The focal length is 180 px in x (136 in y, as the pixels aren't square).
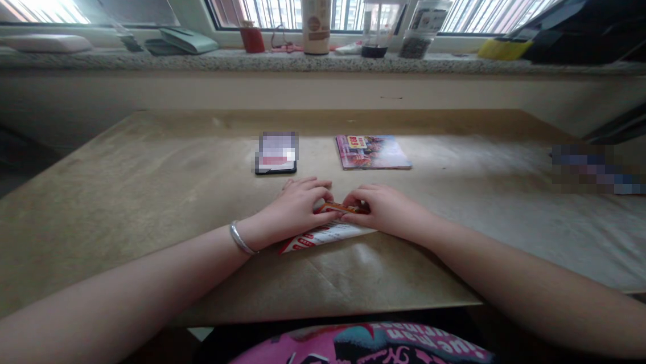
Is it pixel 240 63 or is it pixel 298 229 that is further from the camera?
pixel 240 63

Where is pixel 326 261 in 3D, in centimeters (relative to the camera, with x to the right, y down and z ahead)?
(0.5, 13.4, 24.1)

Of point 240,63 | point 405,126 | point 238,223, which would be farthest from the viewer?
point 405,126

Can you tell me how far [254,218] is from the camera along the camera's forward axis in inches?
8.55

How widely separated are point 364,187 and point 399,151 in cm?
18.9

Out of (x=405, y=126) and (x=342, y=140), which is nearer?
(x=342, y=140)

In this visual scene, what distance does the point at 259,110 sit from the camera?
21.00 inches

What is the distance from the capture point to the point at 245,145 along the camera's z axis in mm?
399

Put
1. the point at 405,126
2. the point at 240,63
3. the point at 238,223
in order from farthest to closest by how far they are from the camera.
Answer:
the point at 405,126 → the point at 240,63 → the point at 238,223

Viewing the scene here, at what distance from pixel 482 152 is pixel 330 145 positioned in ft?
1.122

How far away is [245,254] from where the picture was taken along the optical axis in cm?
20.3

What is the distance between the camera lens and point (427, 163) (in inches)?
14.87

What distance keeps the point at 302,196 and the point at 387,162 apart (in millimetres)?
218

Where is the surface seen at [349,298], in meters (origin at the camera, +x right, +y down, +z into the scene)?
(0.030, 0.172, 0.213)

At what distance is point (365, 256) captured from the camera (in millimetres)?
244

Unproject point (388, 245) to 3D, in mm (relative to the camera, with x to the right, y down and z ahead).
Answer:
(89, 114, 255)

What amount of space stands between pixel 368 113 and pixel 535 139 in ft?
1.379

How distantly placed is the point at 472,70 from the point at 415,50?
0.538 ft

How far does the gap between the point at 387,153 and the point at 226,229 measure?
348 millimetres

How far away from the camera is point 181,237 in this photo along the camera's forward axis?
26.0 centimetres

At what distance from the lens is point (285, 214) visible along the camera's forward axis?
22.6 cm

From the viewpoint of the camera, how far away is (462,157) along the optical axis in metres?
0.390

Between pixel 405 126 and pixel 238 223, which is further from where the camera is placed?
pixel 405 126
